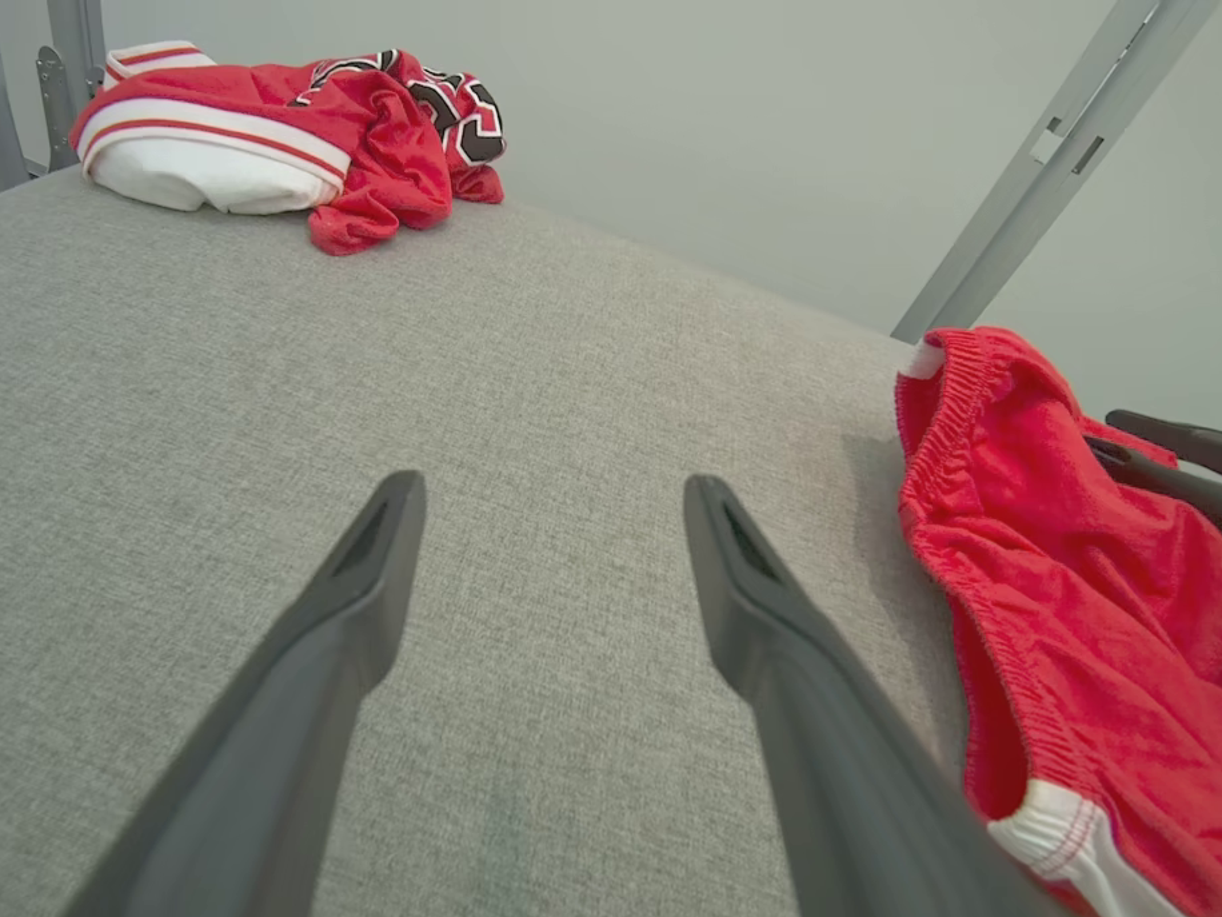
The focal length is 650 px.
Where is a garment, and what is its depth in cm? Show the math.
Location: (358, 138)
Opposite edges: (71, 140), (496, 156)
Apparent size = sqrt((496 - 71)^2 + (156 - 140)^2) = 425 px
Physical size: about 22.1 cm
Depth = focal length * physical size / apparent size = 650 * 22.1 / 425 = 33.8 cm
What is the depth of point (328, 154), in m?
0.317
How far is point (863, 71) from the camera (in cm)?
58.0
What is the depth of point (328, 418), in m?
0.227
